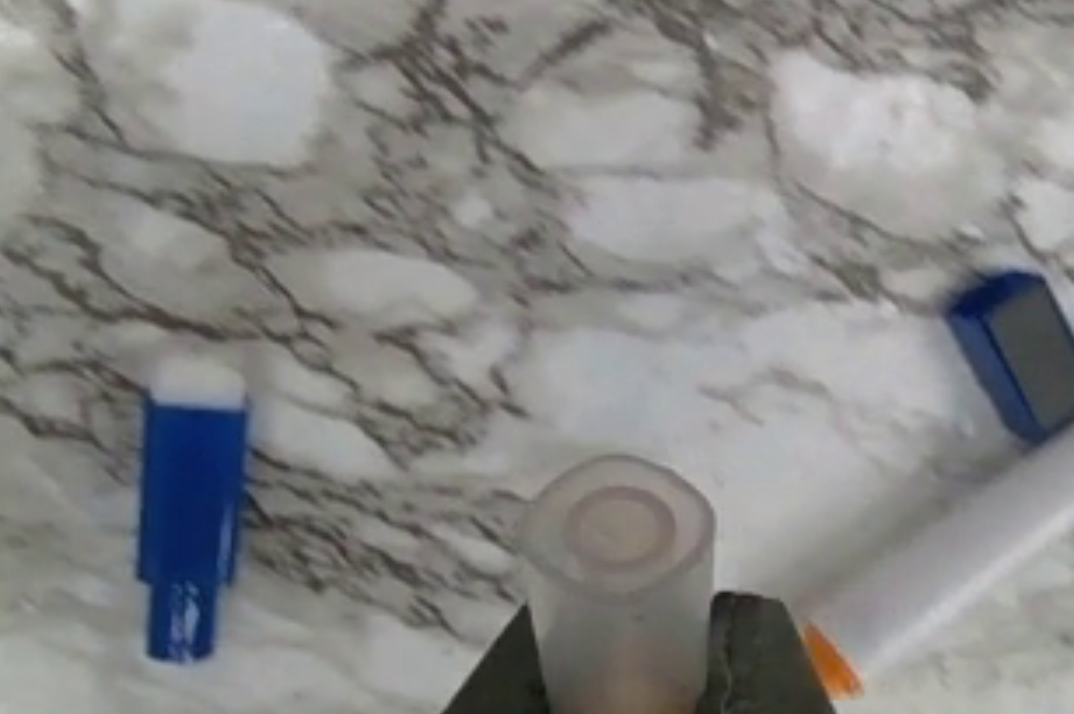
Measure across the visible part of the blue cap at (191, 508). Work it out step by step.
True size ~ 3.8 cm
Endpoints: (185, 660), (197, 367)
Apparent size = sqrt((197 - 185)**2 + (660 - 367)**2) = 293 px
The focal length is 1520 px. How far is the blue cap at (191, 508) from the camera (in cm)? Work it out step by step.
Distance from the camera = focal length * true size / apparent size = 1520 * 3.8 / 293 = 19.7 cm
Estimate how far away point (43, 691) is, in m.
0.202
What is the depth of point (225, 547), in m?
0.195
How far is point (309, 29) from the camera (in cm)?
19.5
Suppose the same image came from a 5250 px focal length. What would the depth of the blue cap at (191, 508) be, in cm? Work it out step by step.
Distance from the camera = focal length * true size / apparent size = 5250 * 3.8 / 293 = 68.1 cm
